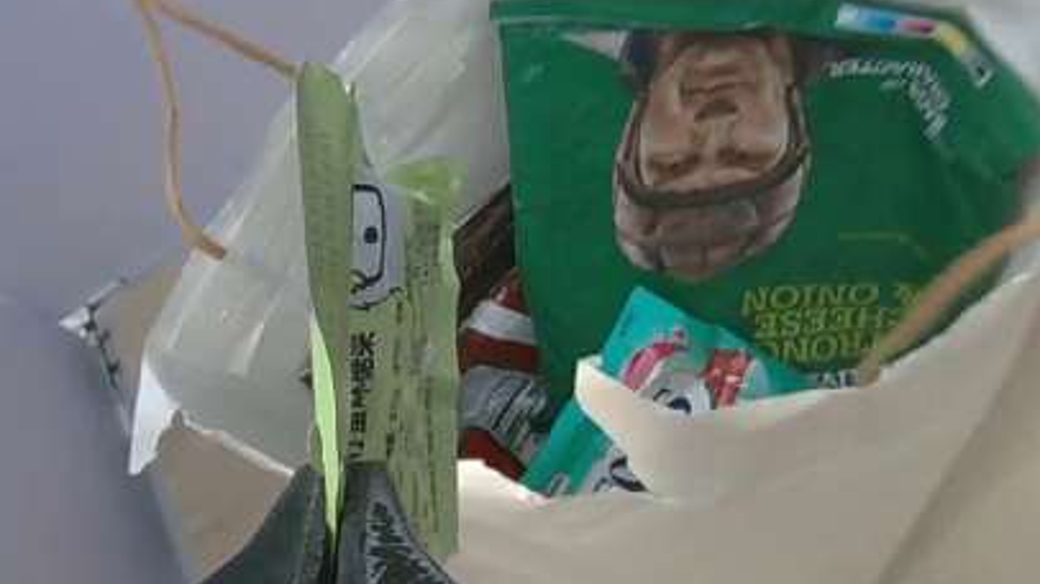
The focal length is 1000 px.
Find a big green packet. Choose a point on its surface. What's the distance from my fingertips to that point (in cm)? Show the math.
Where the fingertips would meet: pixel (344, 484), depth: about 14.8 cm
Big green packet: pixel (777, 160), depth: about 37.4 cm
Ahead = object depth - fingertip depth = 37.4 - 14.8 = 22.6 cm
Right of the fingertips: about 15.0 cm
Down from the fingertips: about -8.3 cm
Distance = sqrt(ahead^2 + right^2 + down^2) = sqrt(22.6^2 + 15.0^2 + (-8.3)^2) = 28.4 cm
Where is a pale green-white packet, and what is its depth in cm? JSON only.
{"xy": [377, 229], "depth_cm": 14.7}
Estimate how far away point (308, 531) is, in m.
0.111
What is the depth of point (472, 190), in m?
0.421
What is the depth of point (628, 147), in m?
0.372
